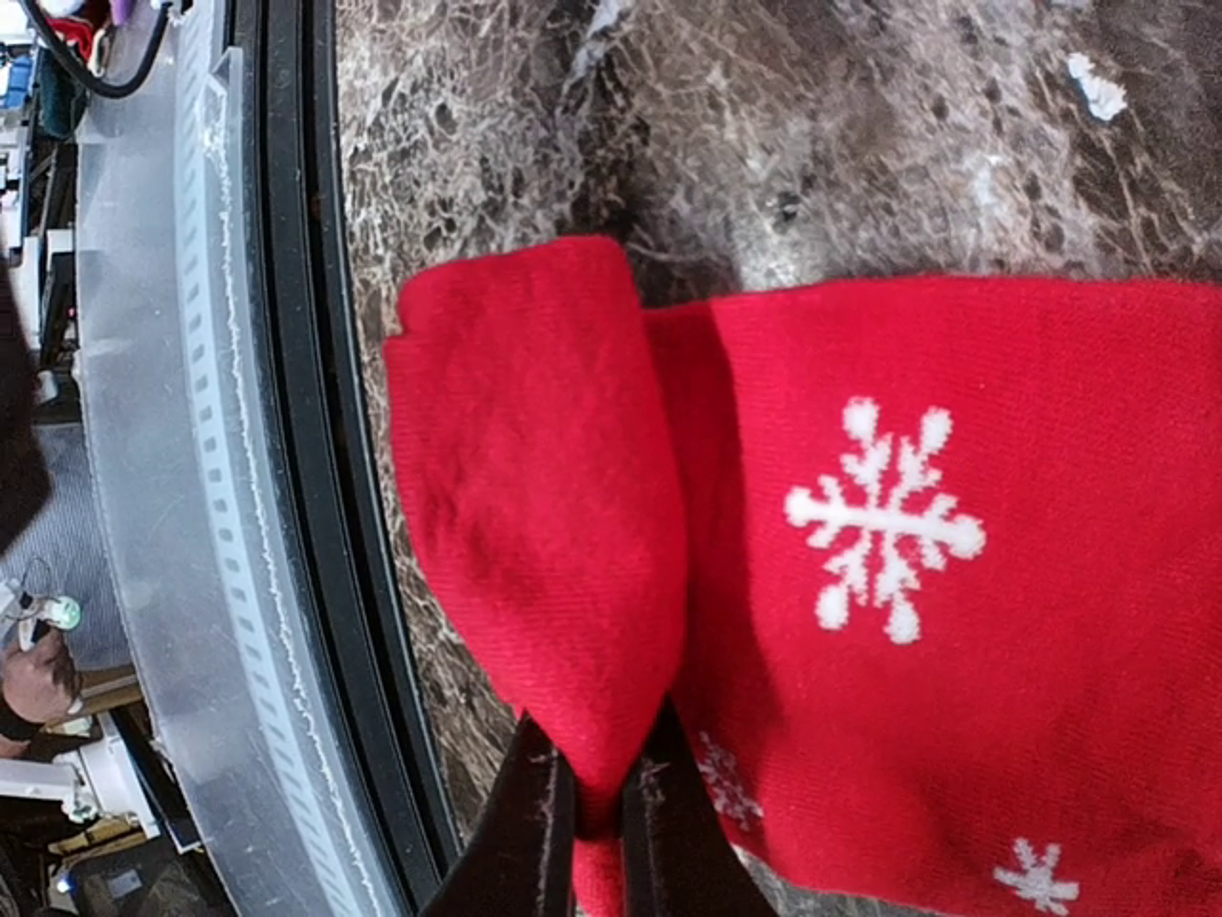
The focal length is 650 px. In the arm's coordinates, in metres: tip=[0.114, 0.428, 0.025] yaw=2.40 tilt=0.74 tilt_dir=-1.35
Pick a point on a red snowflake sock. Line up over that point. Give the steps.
Red snowflake sock: pixel (948, 688)
Going straight down, the gripper lands at: (668, 645)
Error right in the image ≈ 0.040 m
Error up in the image ≈ 0.010 m (measured parallel to the ground, though from here the point appears below the landing spot)
Image right, in the arm's axes = (cos(yaw), sin(yaw)) = (cos(2.40), sin(2.40)) = (-0.737, 0.675)
Image up, in the arm's axes = (-sin(yaw), cos(yaw)) = (-0.675, -0.737)
Move = error right × image right + error up × image up = 0.040 × (-0.737, 0.675) + 0.010 × (-0.675, -0.737) = (-0.036, 0.020) m
Target = tip + move = (0.114, 0.428) + (-0.036, 0.020) = (0.078, 0.448) m
Distance to move = √((-0.036)² + 0.020²) = 0.041 m
Lined up before moving (within 0.02 m)? 0.041 ≥ 0.02, so no
